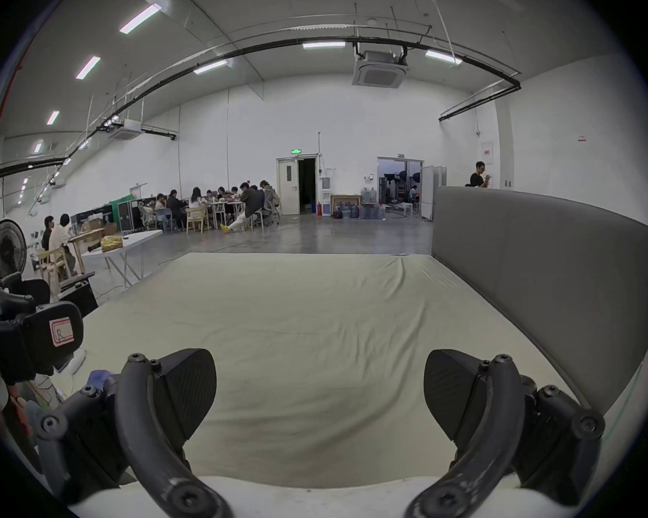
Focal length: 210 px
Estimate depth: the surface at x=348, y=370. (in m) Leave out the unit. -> 0.516
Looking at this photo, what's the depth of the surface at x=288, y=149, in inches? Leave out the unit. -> 254.9
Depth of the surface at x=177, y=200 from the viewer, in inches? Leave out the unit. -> 186.1
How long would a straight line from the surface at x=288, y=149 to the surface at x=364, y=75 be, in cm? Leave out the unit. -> 410.9
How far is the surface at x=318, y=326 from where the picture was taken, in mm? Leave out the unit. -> 704
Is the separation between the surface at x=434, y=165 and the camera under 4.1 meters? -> No.
